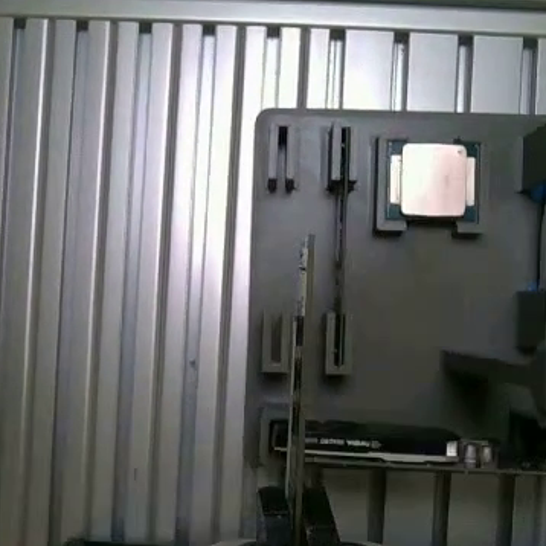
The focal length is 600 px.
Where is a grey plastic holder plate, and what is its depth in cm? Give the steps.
Position in the image: (432, 287)
Edges: (250, 284), (515, 291)
Apparent span = √((515 - 250)² + (291 - 284)²) = 265 px
Actual span ≈ 15.8 cm
Depth = focal length × actual span / apparent span = 600 × 15.8 / 265 = 35.8 cm
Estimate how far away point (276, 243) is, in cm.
36.2
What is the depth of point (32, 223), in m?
0.37
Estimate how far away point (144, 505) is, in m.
0.37
